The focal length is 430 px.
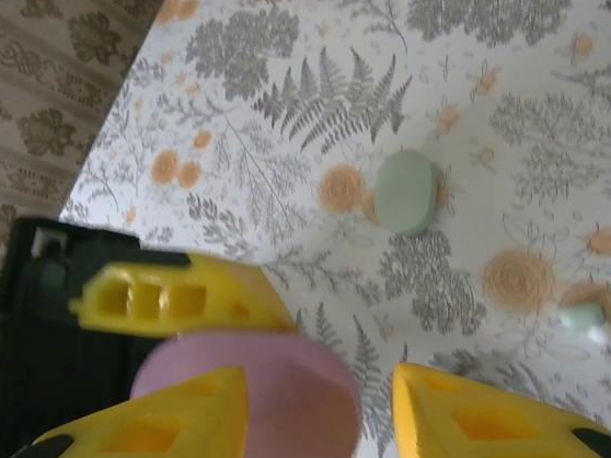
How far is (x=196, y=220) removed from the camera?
1.384 feet

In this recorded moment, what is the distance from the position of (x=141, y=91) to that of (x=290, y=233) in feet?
0.970

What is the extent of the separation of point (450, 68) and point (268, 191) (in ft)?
0.593

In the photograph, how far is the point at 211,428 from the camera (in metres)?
0.066

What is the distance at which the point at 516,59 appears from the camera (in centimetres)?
29.9

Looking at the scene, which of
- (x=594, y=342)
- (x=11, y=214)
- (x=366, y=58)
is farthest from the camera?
(x=11, y=214)

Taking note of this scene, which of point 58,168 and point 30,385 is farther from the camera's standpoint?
point 58,168

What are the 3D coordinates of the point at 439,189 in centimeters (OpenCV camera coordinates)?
(9.7, -2.9, 30.6)

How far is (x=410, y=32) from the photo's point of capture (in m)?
0.348

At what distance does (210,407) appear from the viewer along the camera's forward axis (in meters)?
0.072

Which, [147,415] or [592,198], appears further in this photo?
[592,198]

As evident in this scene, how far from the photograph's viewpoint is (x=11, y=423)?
0.446 feet

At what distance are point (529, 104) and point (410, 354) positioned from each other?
190 millimetres

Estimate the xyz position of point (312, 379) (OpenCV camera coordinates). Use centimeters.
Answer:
(0.2, 3.7, 10.5)

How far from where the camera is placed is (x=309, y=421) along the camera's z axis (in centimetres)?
10.3

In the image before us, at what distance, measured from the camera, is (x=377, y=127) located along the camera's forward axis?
13.52 inches

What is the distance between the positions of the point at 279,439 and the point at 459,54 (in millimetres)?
313

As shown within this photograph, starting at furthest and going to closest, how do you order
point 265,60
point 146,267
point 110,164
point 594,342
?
point 110,164, point 265,60, point 594,342, point 146,267

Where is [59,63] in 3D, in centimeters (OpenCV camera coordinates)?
(-31.9, -21.5, 55.2)

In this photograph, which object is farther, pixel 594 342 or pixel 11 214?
pixel 11 214

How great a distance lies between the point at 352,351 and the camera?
31.3cm

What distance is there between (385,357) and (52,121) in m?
0.534

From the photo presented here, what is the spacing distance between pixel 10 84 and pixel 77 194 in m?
0.154
